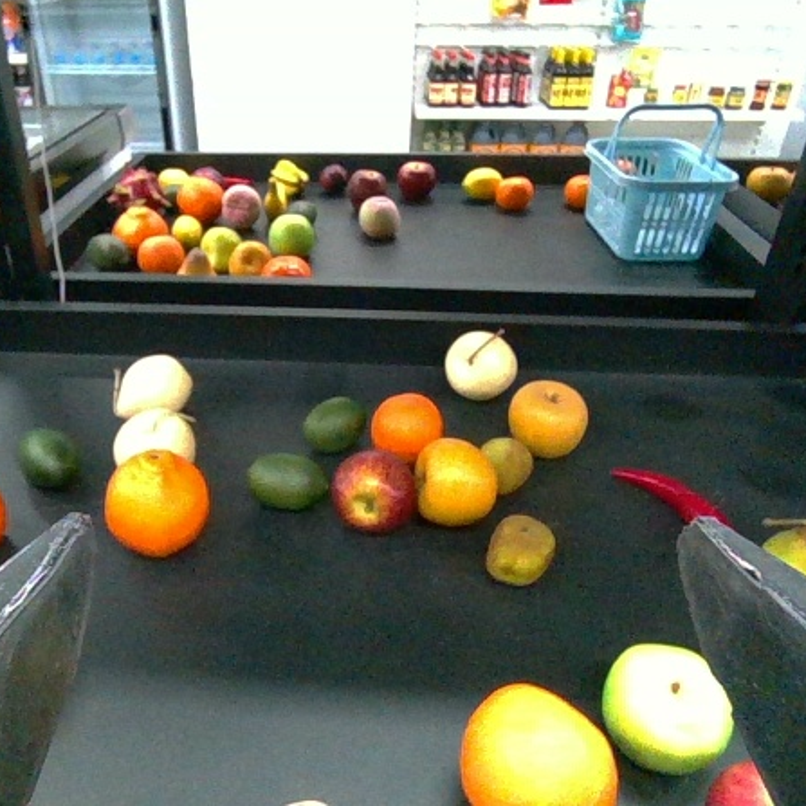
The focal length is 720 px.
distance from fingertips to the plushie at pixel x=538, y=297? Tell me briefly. No plushie in view, so I can't say.
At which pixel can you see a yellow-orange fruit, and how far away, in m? x=536, y=751, 0.438 metres
